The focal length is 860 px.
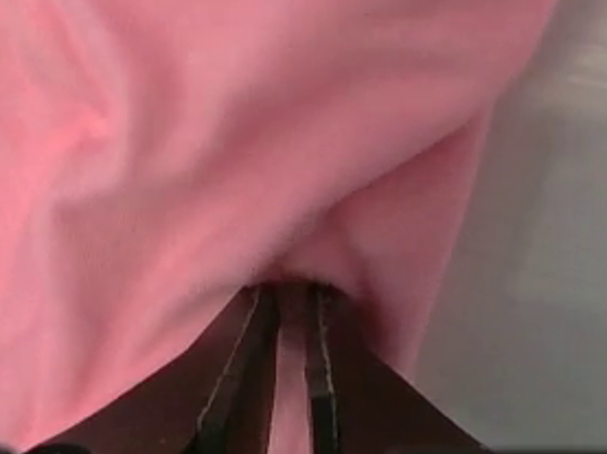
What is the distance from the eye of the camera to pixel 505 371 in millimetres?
137

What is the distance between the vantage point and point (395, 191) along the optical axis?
0.134 metres

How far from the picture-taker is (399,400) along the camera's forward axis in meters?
0.093

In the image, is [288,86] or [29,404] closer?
[288,86]

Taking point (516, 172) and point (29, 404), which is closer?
point (516, 172)

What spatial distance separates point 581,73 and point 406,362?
2.11 inches

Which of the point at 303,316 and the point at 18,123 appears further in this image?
the point at 18,123

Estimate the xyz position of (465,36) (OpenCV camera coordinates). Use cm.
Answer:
(2.4, -2.8, 12.3)

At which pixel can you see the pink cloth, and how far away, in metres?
(178, 101), 0.133 metres

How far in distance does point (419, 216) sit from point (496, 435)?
0.039 m

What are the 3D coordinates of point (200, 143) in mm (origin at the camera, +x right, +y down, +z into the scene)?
(-16, -13, 134)

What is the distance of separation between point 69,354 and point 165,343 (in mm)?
19

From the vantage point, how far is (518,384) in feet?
0.449

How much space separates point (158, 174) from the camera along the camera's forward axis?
0.137 metres

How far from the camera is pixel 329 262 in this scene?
0.452ft

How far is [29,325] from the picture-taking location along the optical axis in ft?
0.537

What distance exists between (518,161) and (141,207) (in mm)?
60

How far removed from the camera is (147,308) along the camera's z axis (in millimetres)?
147
